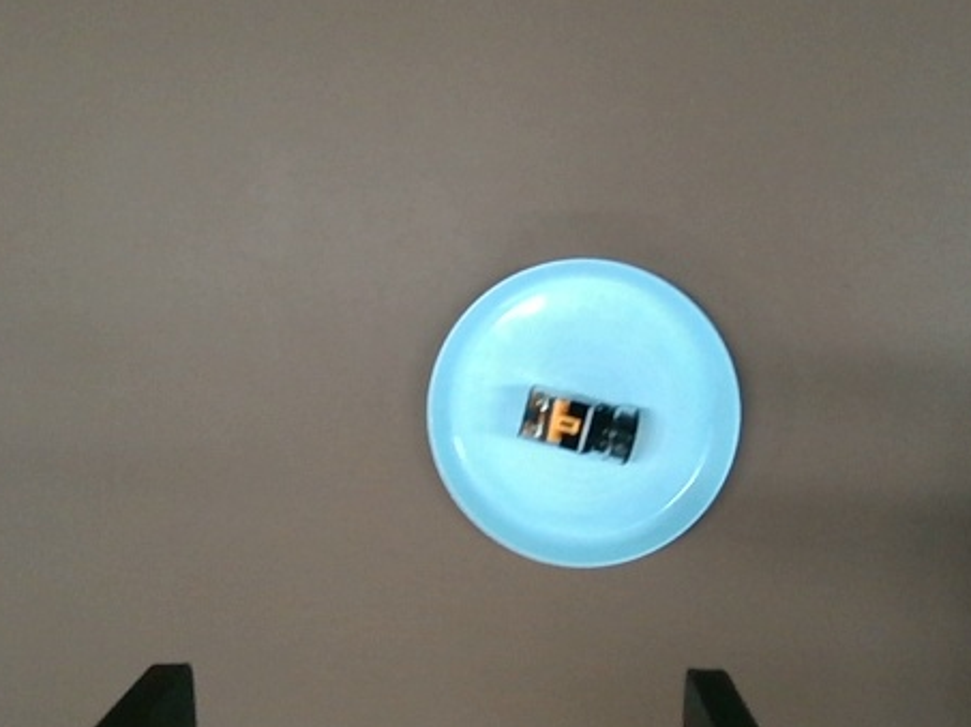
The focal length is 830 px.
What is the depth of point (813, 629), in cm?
50.7
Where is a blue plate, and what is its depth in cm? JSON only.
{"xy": [601, 331], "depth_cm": 50.1}
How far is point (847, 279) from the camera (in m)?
0.48
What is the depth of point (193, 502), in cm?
55.9
